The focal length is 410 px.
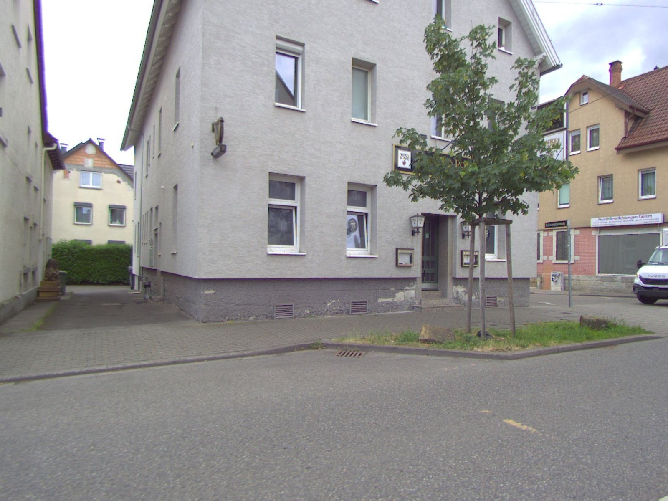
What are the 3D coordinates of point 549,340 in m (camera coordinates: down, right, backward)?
(1.57, 3.91, -7.61)

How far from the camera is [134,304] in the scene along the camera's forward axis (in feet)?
42.0

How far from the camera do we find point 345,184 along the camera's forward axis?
10927 mm

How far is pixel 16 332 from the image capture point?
735 cm

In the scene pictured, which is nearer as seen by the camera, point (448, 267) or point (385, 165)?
point (385, 165)

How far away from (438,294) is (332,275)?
3.93 meters

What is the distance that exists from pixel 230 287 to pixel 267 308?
3.32 ft

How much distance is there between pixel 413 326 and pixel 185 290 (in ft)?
17.9

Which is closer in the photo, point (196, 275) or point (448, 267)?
point (196, 275)

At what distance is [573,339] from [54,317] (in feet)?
36.7

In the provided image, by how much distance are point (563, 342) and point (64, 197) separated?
119 feet

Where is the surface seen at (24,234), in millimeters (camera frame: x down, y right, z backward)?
(-494, -9796, -12651)

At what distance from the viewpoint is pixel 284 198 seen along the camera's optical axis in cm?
1005

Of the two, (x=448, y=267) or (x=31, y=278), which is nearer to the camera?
(x=448, y=267)

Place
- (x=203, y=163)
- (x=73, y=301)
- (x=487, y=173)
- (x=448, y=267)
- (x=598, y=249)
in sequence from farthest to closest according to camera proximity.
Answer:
(x=598, y=249), (x=73, y=301), (x=448, y=267), (x=203, y=163), (x=487, y=173)

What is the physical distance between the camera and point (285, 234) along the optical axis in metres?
10.1

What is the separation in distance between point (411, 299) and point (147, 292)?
9.51 meters

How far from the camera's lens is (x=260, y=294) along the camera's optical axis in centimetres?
956

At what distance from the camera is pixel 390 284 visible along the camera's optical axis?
11421mm

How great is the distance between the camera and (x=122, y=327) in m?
8.07

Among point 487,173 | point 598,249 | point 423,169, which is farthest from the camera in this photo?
point 598,249

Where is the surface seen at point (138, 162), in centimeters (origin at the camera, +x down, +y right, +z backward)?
(-450, -1039, -2152)

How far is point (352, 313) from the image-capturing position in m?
10.4
